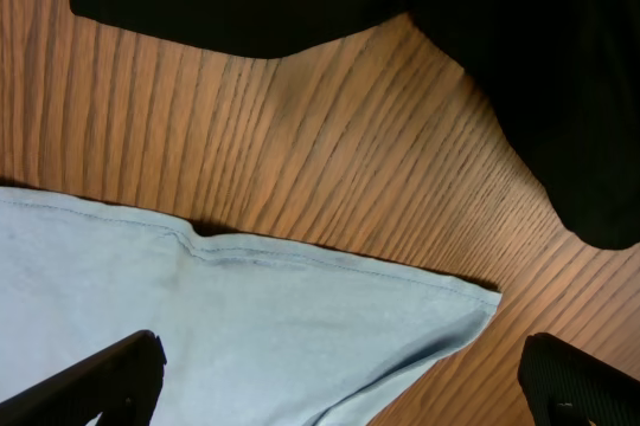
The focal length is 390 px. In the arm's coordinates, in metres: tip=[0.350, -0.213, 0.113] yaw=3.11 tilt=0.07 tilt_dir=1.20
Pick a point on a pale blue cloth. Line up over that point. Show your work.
Pale blue cloth: at (304, 329)
Going straight down, the gripper lands at: (348, 170)
Gap right in the image ≈ -0.029 m
Gap up in the image ≈ -0.111 m
Image right, in the arm's axes = (cos(yaw), sin(yaw)) = (cos(3.11), sin(3.11)) = (-1.000, 0.032)
Image up, in the arm's axes = (-sin(yaw), cos(yaw)) = (-0.032, -1.000)
Move = gap right × image right + gap up × image up = -0.029 × (-1.000, 0.032) + (-0.111) × (-0.032, -1.000) = (0.033, 0.110) m
Target = tip + move = (0.350, -0.213) + (0.033, 0.110) = (0.383, -0.103) m
Distance to move = √(0.033² + 0.110²) = 0.115 m
Lined up to begin with (within 0.02 m)? 0.115 ≥ 0.02, so no
